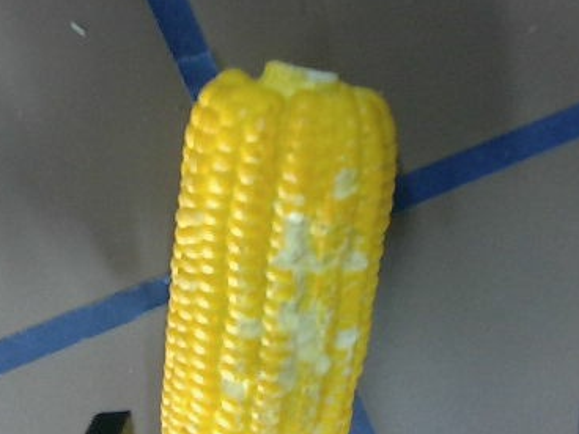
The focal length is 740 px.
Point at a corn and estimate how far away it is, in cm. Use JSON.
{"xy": [288, 151], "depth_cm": 17.0}
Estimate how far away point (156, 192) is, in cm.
21.3
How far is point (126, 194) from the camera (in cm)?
21.2
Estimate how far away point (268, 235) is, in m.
0.17
